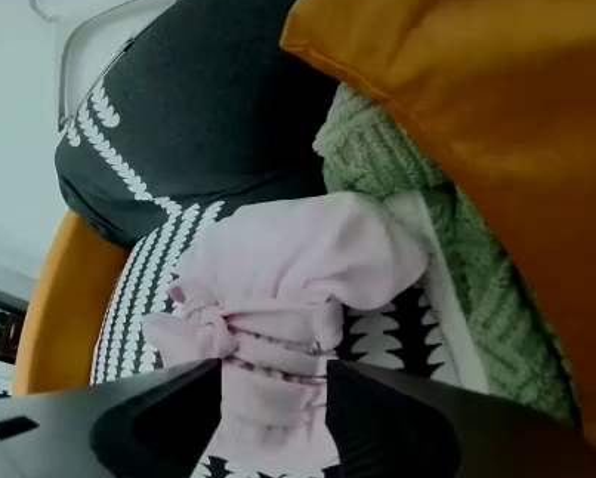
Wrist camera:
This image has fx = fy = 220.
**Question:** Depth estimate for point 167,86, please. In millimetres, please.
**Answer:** Point 167,86 sits about 259 millimetres away.

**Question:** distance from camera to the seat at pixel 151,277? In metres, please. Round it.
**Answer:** 0.38 metres from the camera.

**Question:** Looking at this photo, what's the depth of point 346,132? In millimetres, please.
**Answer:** The camera is 176 millimetres from point 346,132.

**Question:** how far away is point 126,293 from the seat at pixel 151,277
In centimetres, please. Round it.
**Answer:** roughly 10 centimetres

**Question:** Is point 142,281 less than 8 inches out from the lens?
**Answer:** No.

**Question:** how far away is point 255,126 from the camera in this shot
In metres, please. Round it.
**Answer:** 0.30 metres from the camera.

